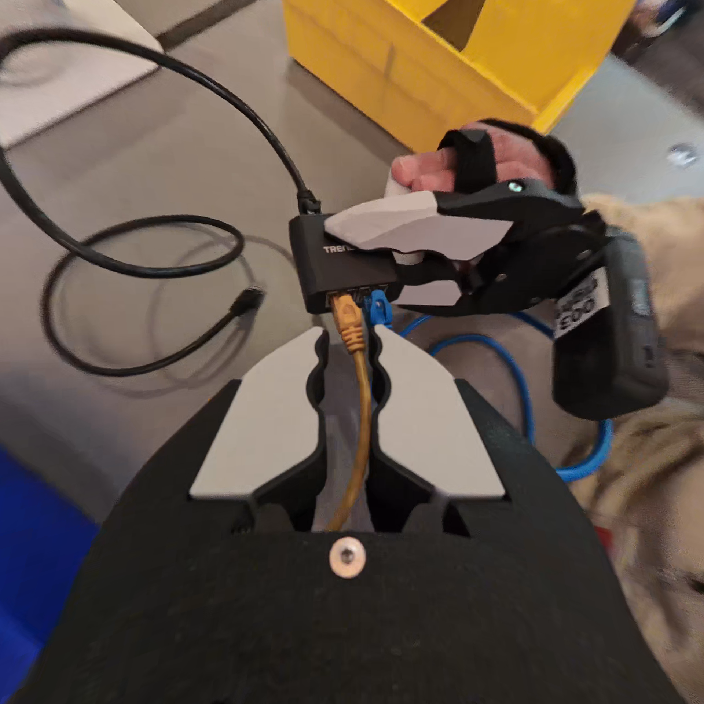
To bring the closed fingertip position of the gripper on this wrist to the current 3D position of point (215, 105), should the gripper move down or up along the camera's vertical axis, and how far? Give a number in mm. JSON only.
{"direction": "up", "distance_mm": 251}

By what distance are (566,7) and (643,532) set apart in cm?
51.6

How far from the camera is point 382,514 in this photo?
23.8 cm

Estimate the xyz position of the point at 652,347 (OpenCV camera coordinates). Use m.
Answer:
(0.137, -0.002, 0.135)

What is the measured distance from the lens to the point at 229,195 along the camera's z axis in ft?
0.95

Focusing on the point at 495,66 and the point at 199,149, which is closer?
the point at 199,149

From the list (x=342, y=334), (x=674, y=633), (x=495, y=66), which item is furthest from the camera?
(x=495, y=66)

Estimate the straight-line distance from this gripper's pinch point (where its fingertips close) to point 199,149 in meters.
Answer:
0.29

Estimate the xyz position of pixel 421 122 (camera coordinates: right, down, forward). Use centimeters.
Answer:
(6.9, -22.9, 29.4)

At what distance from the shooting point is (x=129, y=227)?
10.56 inches

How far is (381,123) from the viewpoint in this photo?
0.33 meters

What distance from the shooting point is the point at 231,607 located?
4.4 centimetres

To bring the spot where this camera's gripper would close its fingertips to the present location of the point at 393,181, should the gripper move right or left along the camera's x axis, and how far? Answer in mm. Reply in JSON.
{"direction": "right", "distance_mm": 24}

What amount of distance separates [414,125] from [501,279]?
22.8 cm

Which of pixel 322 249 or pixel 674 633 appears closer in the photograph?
pixel 322 249

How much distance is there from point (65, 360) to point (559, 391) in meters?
0.35

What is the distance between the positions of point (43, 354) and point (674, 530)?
53.0cm

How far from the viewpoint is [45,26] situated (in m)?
0.29

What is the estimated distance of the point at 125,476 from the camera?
0.744 feet

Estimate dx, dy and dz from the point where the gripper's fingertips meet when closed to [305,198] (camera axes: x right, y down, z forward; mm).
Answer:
(-26, -81, 31)

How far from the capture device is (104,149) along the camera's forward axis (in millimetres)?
284

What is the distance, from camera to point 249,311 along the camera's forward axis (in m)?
0.27

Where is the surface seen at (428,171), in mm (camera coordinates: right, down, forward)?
(41, -95, 156)

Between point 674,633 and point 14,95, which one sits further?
point 14,95

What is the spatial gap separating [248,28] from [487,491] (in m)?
0.51

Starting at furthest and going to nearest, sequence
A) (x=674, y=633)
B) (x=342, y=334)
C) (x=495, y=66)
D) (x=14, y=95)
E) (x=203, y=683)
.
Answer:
(x=495, y=66) > (x=14, y=95) > (x=674, y=633) > (x=342, y=334) > (x=203, y=683)

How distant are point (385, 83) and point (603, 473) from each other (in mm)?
444
